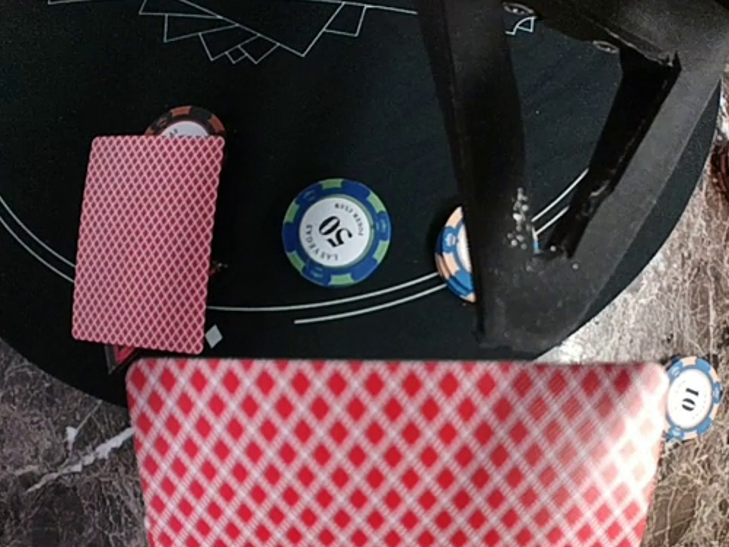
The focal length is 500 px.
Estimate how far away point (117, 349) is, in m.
0.194
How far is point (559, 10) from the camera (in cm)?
6.9
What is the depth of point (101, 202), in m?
0.183
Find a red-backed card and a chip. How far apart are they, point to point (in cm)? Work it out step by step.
Red-backed card: at (150, 187), depth ≈ 18.3 cm
Chip: at (336, 223), depth ≈ 18.0 cm
Difference across the image ≈ 7.9 cm
Depth difference = 18.3 − 18.0 = 0.3 cm
Distance = √(difference across the image² + depth difference²) = √(7.9² + 0.3²) = 7.9 cm
